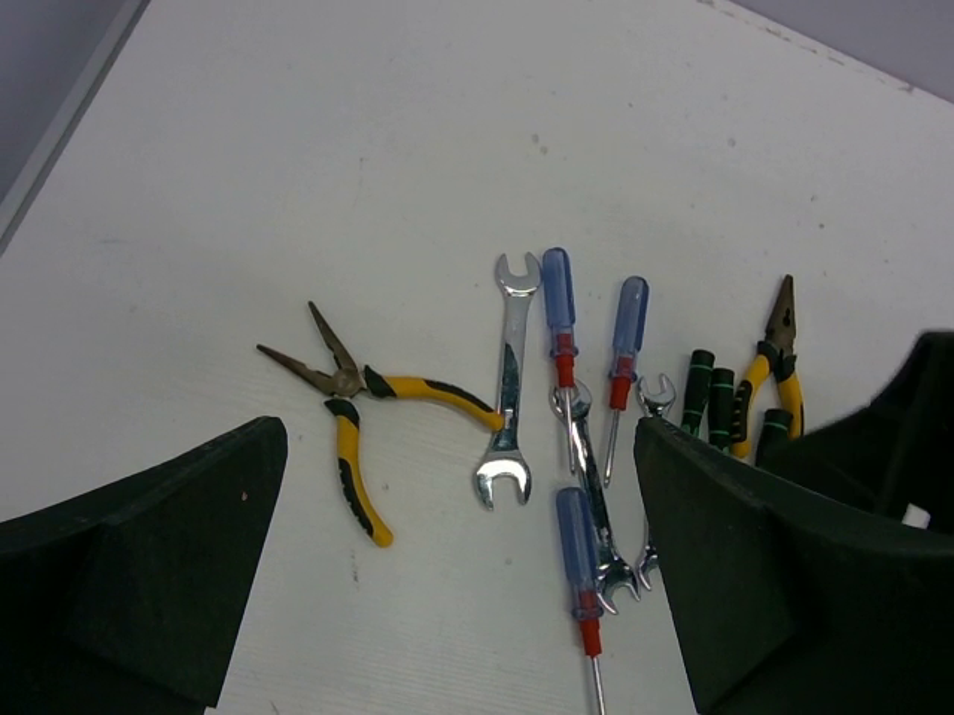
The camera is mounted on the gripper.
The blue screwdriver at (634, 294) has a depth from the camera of 43.3 centimetres.
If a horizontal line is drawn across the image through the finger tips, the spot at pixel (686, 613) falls below it.
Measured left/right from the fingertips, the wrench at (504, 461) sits 2.1 centimetres to the right.
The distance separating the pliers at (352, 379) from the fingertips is 22.9 centimetres.
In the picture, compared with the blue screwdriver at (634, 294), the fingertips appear lower.
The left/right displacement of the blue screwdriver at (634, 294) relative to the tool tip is 12.0 centimetres to the right.
